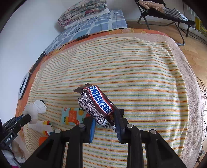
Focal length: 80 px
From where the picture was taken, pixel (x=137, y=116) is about 11.5 centimeters away.
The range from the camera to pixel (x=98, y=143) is 11.3 centimeters.
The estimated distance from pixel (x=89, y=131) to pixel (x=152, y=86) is 12.5 centimeters.
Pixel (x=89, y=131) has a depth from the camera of 6.9 centimeters.
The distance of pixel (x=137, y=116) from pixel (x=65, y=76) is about 20.2 centimeters.
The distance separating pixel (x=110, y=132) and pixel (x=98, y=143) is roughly 3.0 centimeters.
